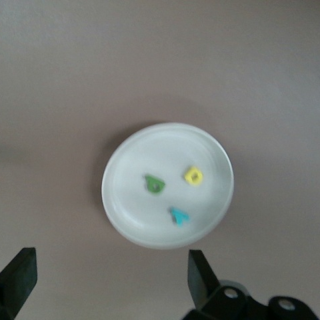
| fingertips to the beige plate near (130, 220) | 24.9 cm |
